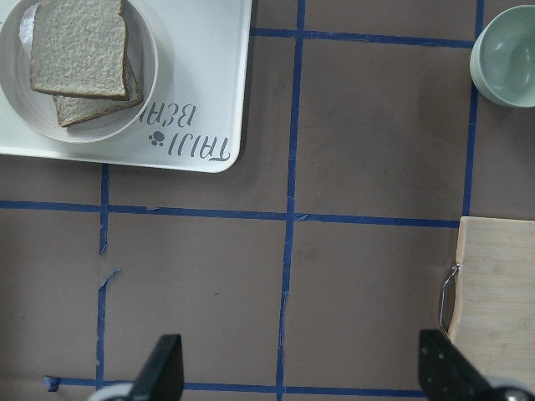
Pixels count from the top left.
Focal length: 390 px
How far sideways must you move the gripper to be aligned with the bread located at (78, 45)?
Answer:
That's 0.237 metres left.
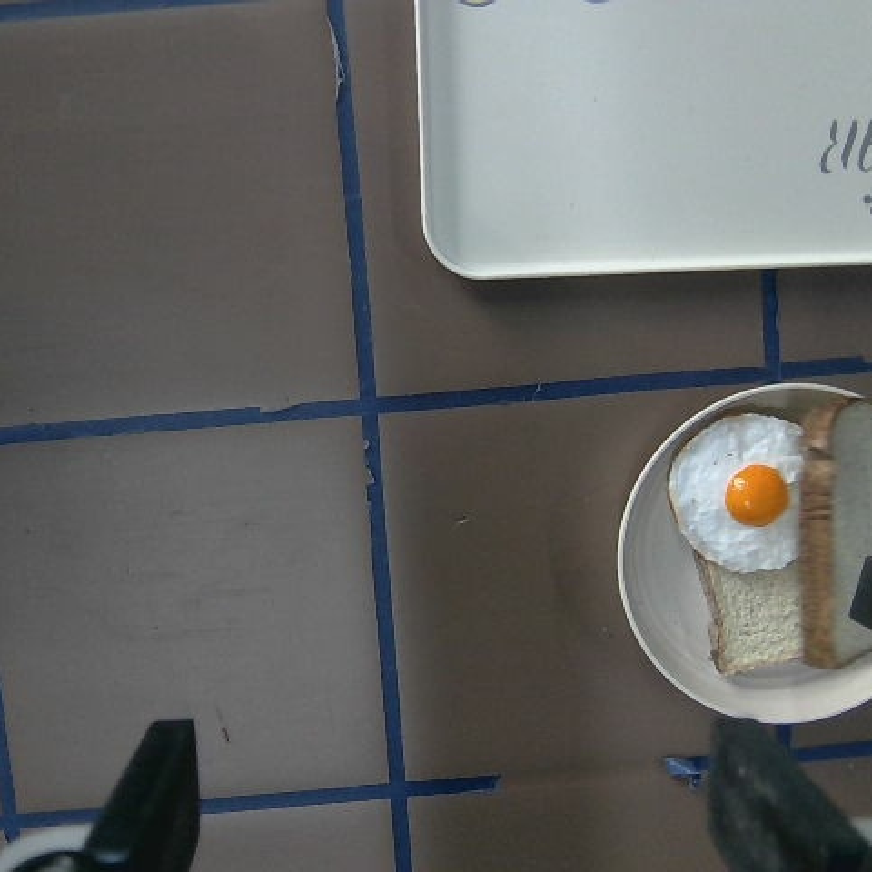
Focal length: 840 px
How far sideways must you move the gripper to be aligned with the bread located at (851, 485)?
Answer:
That's 0.257 metres right.
